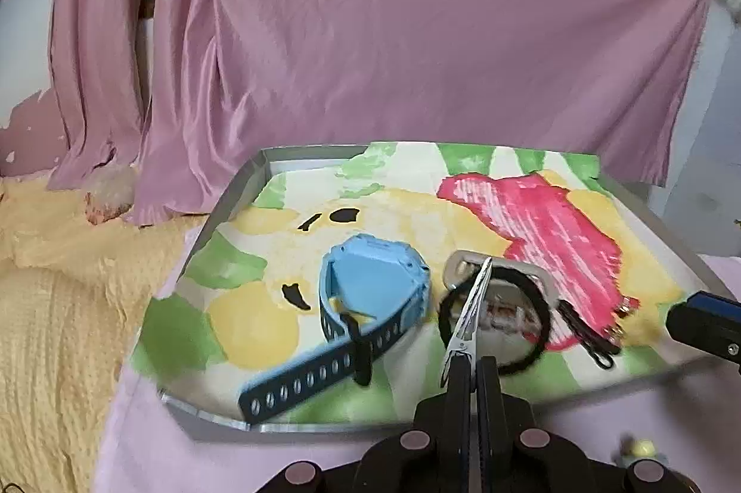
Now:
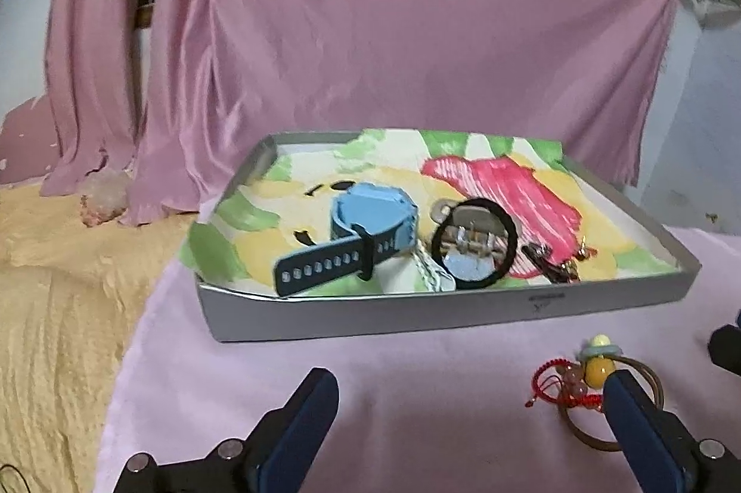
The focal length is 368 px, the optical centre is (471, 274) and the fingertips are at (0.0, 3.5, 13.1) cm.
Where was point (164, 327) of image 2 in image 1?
[139, 417]
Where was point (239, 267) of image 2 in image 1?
[214, 347]
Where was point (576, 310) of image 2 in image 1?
[618, 394]
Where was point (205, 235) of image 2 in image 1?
[168, 314]
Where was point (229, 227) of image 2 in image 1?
[203, 289]
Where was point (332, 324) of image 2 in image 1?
[320, 441]
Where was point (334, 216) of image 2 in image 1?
[323, 289]
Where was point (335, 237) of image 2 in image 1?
[323, 320]
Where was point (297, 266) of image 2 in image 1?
[269, 391]
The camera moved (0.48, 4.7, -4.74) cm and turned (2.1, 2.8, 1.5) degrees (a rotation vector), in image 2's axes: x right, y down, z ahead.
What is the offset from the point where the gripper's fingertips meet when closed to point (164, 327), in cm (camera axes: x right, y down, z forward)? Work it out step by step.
Same point in image 1: (139, 417)
Lens distortion: too large to triangulate
Estimated depth ≈ 14.8 cm
Right of the camera ≈ -16.9 cm
Down from the camera ≈ 2.9 cm
From the fingertips = (right, down, depth) − fingertips = (-16.9, 2.9, 14.8) − (0.0, 3.5, 13.1) = (-16.9, -0.6, 1.7) cm
Between the fingers? no
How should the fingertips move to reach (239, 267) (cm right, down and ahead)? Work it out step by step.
Same point in image 1: (214, 347)
Lens distortion: too large to triangulate
Estimated depth ≈ 18.1 cm
Right of the camera ≈ -13.3 cm
Down from the camera ≈ -0.4 cm
From the fingertips = (right, down, depth) − fingertips = (-13.3, -0.4, 18.1) − (0.0, 3.5, 13.1) = (-13.3, -3.9, 5.0) cm
Between the fingers? no
